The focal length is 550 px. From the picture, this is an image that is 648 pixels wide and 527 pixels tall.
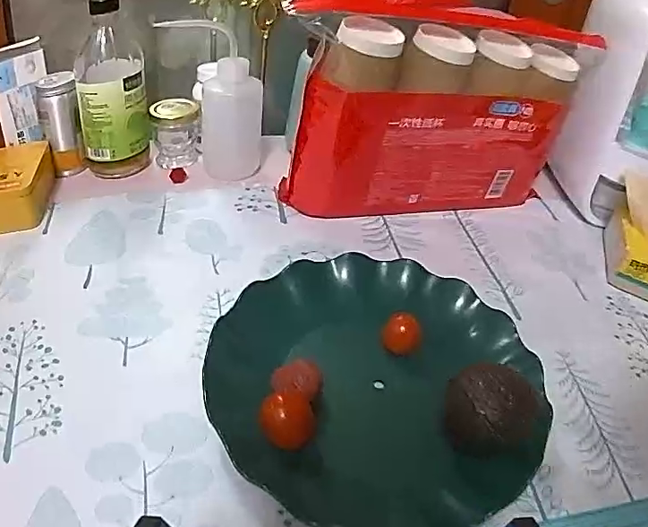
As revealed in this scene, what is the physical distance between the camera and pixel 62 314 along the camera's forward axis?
412 mm

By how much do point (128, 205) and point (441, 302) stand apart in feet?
1.05

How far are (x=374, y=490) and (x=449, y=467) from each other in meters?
0.06

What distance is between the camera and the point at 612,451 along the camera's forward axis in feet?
1.19

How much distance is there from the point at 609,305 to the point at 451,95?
0.828ft

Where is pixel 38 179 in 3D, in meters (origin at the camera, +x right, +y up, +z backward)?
(-0.285, 0.097, -0.504)

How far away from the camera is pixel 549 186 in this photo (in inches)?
25.98

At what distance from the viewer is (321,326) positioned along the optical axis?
0.42m

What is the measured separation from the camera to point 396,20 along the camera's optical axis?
43.2 centimetres

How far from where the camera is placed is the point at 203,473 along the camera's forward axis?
0.32 m

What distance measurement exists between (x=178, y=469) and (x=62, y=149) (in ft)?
1.32

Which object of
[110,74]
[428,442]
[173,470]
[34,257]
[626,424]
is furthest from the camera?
[110,74]

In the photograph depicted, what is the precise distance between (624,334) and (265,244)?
0.35 m

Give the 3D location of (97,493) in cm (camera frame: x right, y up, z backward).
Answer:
(-14.3, -13.6, -29.8)

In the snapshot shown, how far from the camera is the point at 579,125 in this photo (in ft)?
1.90

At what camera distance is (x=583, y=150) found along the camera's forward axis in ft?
1.90

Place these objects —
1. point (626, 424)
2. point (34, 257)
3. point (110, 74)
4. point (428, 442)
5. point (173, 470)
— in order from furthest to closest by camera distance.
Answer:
1. point (110, 74)
2. point (34, 257)
3. point (626, 424)
4. point (428, 442)
5. point (173, 470)

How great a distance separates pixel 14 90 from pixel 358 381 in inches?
19.64

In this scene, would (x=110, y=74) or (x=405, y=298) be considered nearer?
(x=405, y=298)

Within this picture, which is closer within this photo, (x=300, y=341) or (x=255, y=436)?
(x=255, y=436)

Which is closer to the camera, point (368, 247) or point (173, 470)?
point (173, 470)

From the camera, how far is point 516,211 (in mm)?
600

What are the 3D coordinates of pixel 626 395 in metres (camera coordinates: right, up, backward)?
(0.258, -0.101, -0.408)
